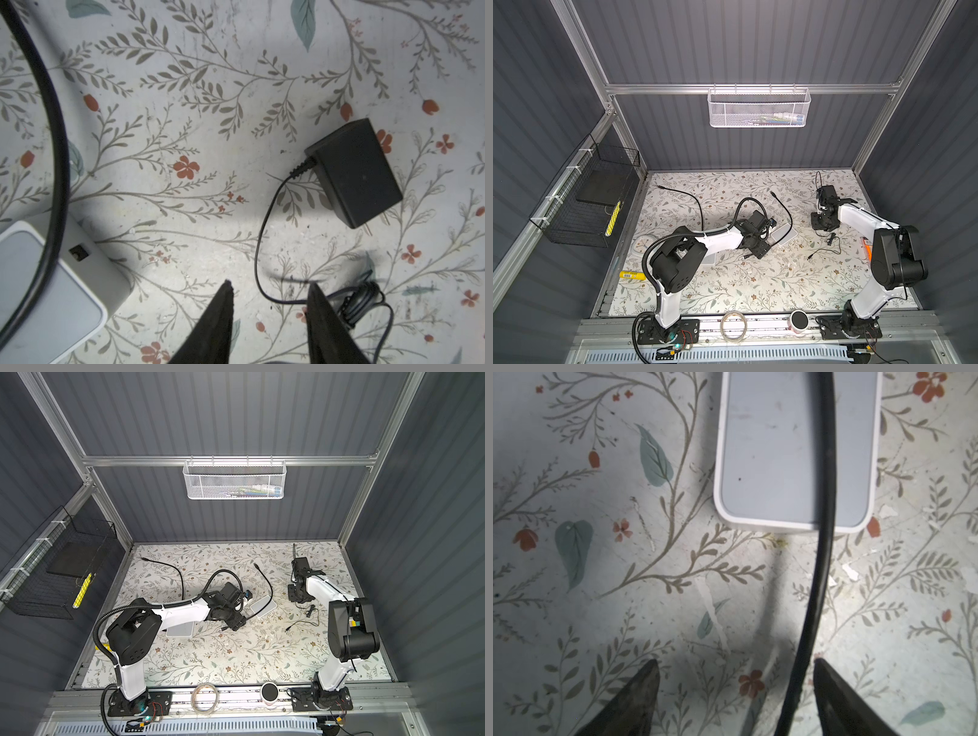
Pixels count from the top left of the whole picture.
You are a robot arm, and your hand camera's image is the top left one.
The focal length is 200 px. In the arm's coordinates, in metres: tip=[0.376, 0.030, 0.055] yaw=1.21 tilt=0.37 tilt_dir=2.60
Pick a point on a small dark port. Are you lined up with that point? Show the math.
Small dark port: pixel (78, 252)
Spot straight below the gripper: (263, 249)
Error right in the image ≈ -0.110 m
Error up in the image ≈ 0.006 m
Image right, in the arm's axes = (cos(yaw), sin(yaw)) = (cos(1.21), sin(1.21)) = (0.353, 0.936)
Image up, in the arm's axes = (-sin(yaw), cos(yaw)) = (-0.936, 0.353)
Move = error right × image right + error up × image up = -0.110 × (0.353, 0.936) + 0.006 × (-0.936, 0.353) = (-0.044, -0.101) m
New position = tip + move = (0.376, 0.030) + (-0.044, -0.101) = (0.332, -0.071) m
Distance to move = √((-0.044)² + (-0.101)²) = 0.110 m
Lined up (within 0.02 m)? 0.110 ≥ 0.02, so no
